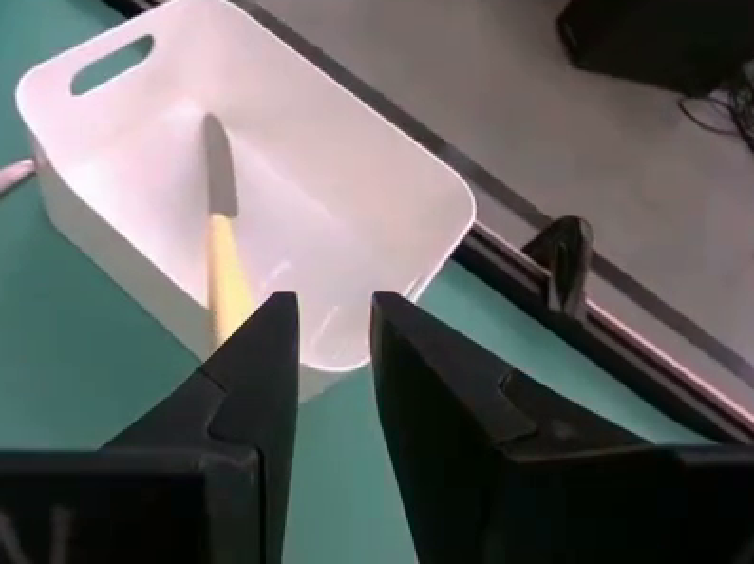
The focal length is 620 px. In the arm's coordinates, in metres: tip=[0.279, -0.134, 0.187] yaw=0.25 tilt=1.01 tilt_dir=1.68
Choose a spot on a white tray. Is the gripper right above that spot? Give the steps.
White tray: pixel (407, 194)
Where the gripper would land: (207, 530)
Gap right in the picture ≈ 0.088 m
Gap up in the picture ≈ 0.160 m
Picture right, in the arm's axes = (cos(yaw), sin(yaw)) = (cos(0.25), sin(0.25)) = (0.969, 0.247)
Picture up, in the arm's axes = (-sin(yaw), cos(yaw)) = (-0.247, 0.969)
Move = gap right × picture right + gap up × picture up = 0.088 × (0.969, 0.247) + 0.160 × (-0.247, 0.969) = (0.046, 0.177) m
Target = tip + move = (0.279, -0.134) + (0.046, 0.177) = (0.325, 0.043) m
Length of the move = √(0.046² + 0.177²) = 0.183 m
Lined up (within 0.02 m)? 0.183 ≥ 0.02, so no
